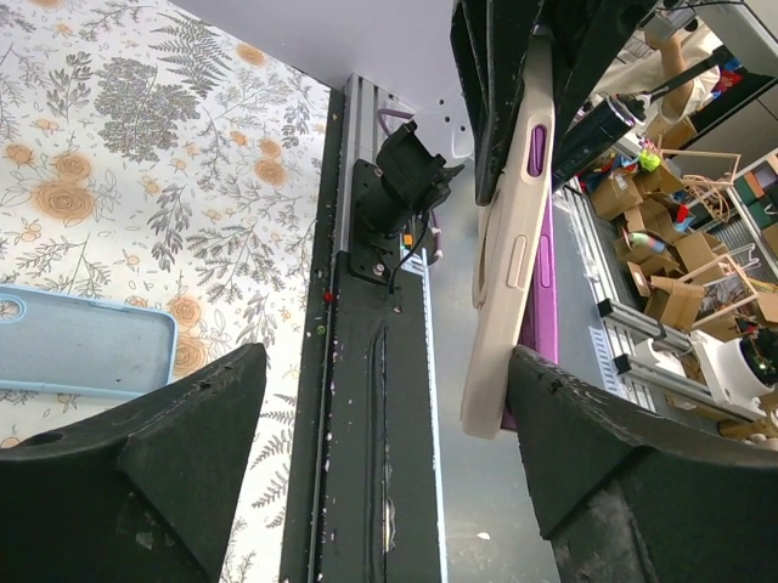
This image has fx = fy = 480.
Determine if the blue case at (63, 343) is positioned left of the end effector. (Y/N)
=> Y
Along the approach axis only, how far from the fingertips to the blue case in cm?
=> Ignoring sideways offset, the blue case is ahead of the fingertips along the tool axis by 12.0 centimeters.
